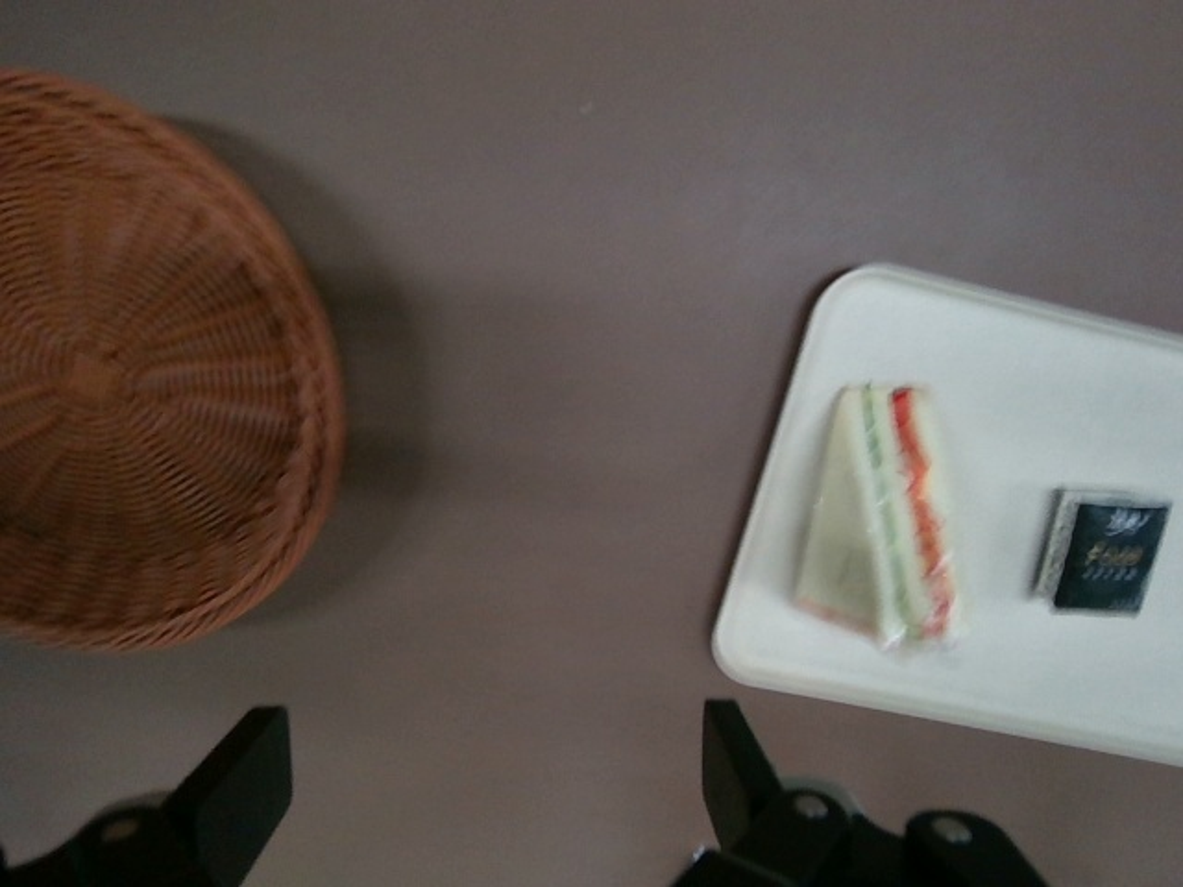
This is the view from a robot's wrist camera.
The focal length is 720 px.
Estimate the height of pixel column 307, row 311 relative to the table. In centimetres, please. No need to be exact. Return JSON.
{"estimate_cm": 6}
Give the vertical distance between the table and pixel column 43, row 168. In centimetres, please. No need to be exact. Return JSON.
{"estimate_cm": 2}
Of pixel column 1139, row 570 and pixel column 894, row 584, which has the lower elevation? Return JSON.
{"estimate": "pixel column 1139, row 570"}
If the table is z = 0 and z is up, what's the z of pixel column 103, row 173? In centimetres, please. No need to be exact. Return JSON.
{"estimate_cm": 2}
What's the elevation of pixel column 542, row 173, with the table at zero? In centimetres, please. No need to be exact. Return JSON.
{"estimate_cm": 0}
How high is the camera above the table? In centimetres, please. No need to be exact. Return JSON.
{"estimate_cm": 40}
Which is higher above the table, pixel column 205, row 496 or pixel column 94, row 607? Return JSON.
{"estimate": "pixel column 94, row 607"}
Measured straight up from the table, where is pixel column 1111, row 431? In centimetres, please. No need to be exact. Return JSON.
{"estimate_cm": 0}
